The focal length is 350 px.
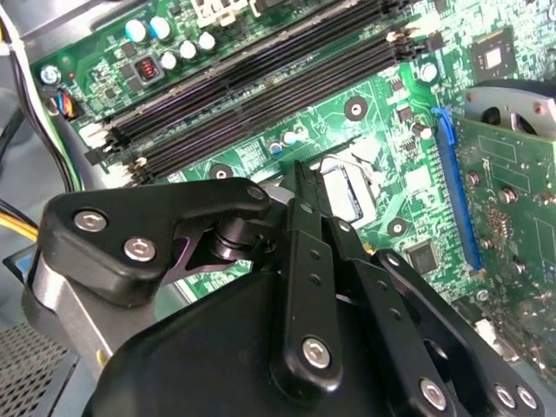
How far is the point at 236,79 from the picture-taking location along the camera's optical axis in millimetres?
152

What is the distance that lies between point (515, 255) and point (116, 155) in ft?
0.630

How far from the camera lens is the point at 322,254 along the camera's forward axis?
0.313ft

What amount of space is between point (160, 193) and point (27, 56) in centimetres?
11.4

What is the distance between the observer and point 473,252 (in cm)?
20.3

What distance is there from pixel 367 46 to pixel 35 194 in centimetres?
18.2

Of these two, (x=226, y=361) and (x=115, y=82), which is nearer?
(x=226, y=361)

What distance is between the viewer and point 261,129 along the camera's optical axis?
169mm

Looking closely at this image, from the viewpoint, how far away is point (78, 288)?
0.226 feet

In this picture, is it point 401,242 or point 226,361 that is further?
point 401,242

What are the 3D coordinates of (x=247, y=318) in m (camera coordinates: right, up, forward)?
(-0.006, -0.024, 0.072)

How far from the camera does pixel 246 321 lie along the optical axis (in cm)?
7.1

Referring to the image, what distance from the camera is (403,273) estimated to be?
115 mm

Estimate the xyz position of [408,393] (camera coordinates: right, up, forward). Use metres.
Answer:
(0.025, -0.035, 0.064)

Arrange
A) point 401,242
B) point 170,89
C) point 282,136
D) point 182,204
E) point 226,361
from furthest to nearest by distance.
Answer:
point 401,242, point 282,136, point 170,89, point 182,204, point 226,361

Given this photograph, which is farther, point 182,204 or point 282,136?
point 282,136

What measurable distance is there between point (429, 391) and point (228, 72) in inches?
5.36

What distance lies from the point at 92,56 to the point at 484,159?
178mm

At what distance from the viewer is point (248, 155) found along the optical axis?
0.174m

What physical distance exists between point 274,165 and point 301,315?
11.6cm

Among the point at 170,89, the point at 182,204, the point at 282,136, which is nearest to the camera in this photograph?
the point at 182,204

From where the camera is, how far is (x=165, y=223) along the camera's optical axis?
82 mm

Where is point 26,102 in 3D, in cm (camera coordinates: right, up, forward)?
(-10.7, 4.4, 14.5)
